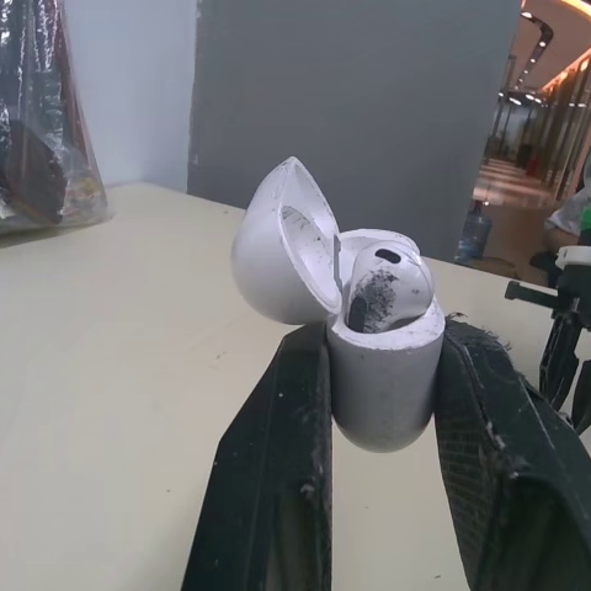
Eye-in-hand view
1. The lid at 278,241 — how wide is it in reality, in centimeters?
1.9 centimeters.
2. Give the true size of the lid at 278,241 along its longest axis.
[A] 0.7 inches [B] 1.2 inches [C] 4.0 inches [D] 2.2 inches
[B] 1.2 inches
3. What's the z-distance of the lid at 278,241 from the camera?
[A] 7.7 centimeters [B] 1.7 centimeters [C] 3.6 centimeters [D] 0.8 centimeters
[A] 7.7 centimeters
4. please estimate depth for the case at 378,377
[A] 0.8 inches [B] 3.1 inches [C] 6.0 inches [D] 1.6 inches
[B] 3.1 inches
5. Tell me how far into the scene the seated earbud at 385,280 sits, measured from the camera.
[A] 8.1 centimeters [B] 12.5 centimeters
[A] 8.1 centimeters
